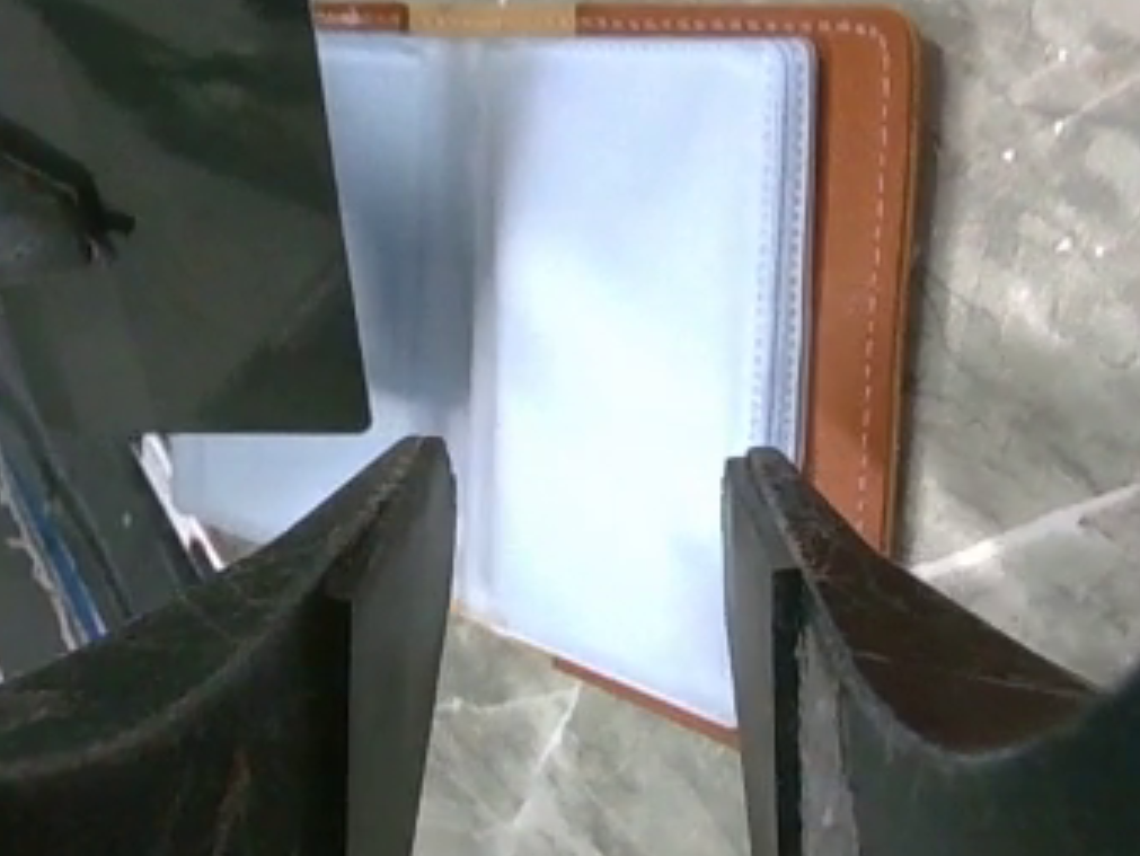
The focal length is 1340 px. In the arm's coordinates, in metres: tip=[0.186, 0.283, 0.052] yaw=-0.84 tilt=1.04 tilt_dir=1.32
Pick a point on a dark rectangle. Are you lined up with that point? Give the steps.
Dark rectangle: at (157, 181)
Spot straight below the gripper: (785, 421)
Offset right in the picture ≈ -0.075 m
Offset up in the picture ≈ 0.031 m
Picture right, in the arm's axes = (cos(yaw), sin(yaw)) = (cos(-0.84), sin(-0.84)) = (0.667, -0.745)
Picture up, in the arm's axes = (-sin(yaw), cos(yaw)) = (0.745, 0.667)
Move = offset right × picture right + offset up × picture up = -0.075 × (0.667, -0.745) + 0.031 × (0.745, 0.667) = (-0.027, 0.077) m
New position = tip + move = (0.186, 0.283) + (-0.027, 0.077) = (0.159, 0.360) m
Length of the move = √((-0.027)² + 0.077²) = 0.082 m
Lined up (within 0.02 m)? 0.082 ≥ 0.02, so no
